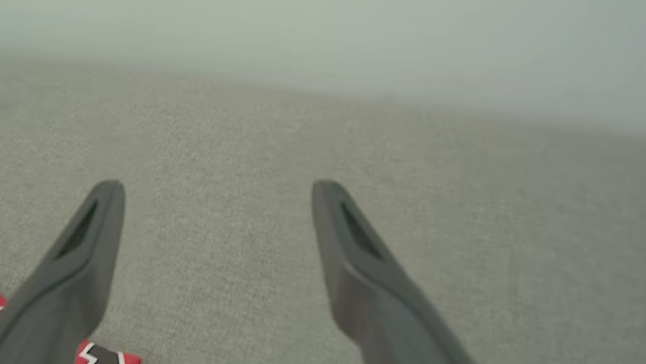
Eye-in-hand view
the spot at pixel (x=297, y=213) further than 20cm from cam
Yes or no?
Yes.
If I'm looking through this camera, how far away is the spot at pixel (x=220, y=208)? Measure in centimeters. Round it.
33cm.
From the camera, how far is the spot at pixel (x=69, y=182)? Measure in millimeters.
333mm.
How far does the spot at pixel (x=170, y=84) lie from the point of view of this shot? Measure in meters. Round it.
0.45m.
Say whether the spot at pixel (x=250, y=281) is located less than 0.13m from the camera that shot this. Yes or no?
No.
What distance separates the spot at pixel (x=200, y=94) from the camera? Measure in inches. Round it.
17in.
